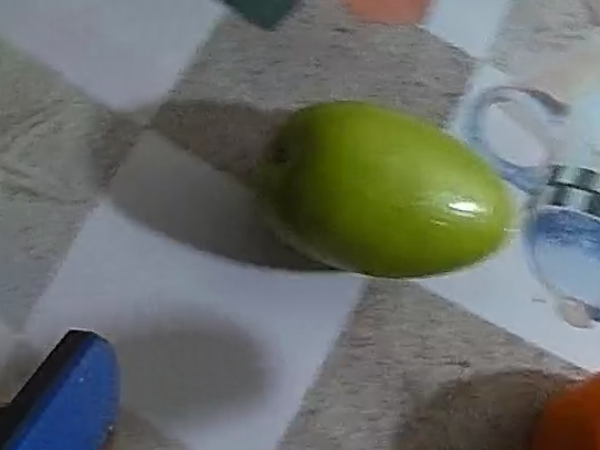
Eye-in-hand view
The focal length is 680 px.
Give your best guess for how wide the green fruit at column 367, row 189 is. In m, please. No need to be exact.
0.03

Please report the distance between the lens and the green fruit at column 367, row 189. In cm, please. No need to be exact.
13

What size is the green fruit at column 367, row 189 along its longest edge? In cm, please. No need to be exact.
5

